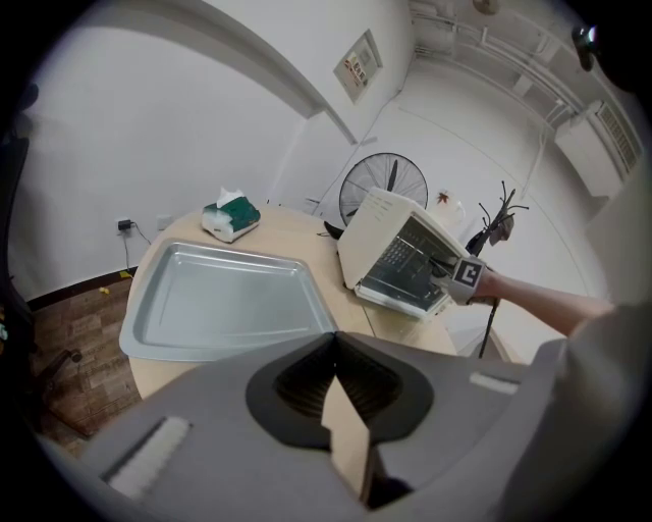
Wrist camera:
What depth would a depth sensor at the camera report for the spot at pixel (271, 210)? Approx. 60.3 centimetres
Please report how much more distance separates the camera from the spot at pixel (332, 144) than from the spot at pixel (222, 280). Approx. 102.1 centimetres
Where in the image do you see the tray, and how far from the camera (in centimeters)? (220, 307), 19.8 centimetres
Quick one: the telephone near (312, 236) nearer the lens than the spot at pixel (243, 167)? Telephone not found
